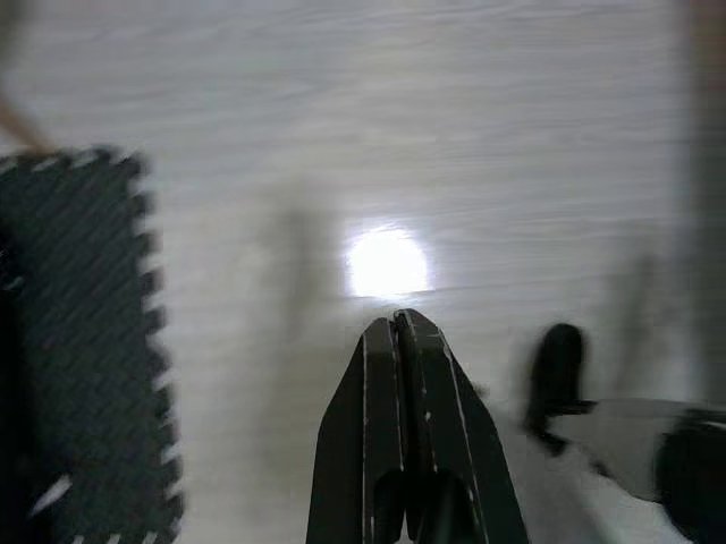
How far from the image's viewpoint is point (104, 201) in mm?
665

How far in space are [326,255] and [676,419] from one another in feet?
1.503

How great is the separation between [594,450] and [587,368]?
236mm

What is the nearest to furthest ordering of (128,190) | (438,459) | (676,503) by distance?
(438,459), (676,503), (128,190)

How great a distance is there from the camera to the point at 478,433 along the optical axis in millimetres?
70

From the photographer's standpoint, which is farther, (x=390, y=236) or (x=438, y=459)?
(x=390, y=236)

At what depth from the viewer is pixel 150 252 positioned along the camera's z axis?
0.670 meters

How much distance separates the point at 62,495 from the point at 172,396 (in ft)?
0.747

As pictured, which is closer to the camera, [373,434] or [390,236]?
[373,434]

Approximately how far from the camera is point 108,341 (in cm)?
67.4

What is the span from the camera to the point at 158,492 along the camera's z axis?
0.691 m

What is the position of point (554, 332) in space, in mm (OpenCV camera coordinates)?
(276, 94, 682)

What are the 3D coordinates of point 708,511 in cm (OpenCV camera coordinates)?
(25.7, 18.3, 34.7)

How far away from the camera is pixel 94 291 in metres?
0.670

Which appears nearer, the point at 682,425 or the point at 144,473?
the point at 682,425

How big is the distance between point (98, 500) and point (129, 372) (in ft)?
0.675

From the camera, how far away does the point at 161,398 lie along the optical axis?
681 millimetres

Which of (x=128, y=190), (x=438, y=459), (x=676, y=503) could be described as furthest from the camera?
(x=128, y=190)

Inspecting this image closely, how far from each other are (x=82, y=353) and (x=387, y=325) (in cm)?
72.4

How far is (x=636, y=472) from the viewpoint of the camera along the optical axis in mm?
421

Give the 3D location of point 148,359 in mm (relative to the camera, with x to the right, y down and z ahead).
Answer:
(-321, 134, 677)

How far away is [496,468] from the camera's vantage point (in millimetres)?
66
